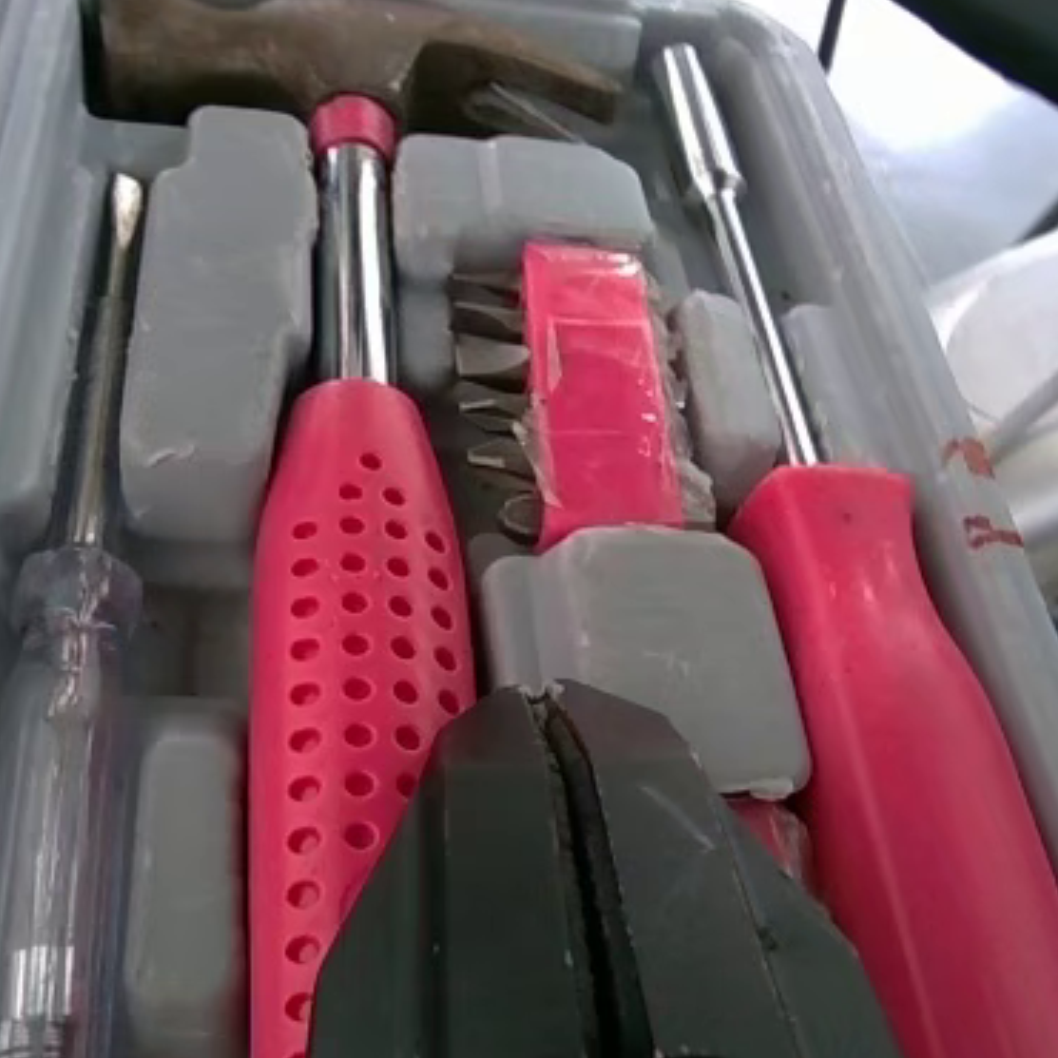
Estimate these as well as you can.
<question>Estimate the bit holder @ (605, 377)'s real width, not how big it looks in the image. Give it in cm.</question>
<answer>~2.5 cm.</answer>
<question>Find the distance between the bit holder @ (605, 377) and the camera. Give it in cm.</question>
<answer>~12.6 cm.</answer>
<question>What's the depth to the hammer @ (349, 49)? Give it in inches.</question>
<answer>~5.9 in.</answer>
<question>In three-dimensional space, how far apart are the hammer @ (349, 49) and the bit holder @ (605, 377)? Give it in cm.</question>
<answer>~6.3 cm.</answer>
